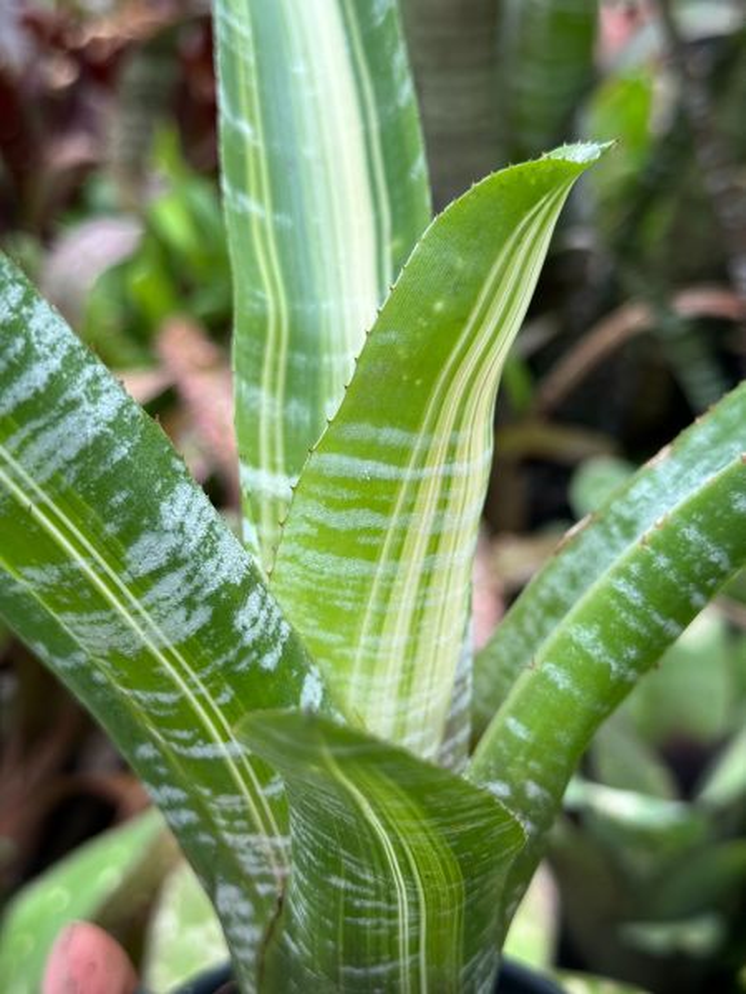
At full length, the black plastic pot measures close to 133mm.
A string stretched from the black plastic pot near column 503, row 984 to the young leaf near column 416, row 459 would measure 241mm.
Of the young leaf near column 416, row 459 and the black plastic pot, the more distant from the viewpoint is the black plastic pot.
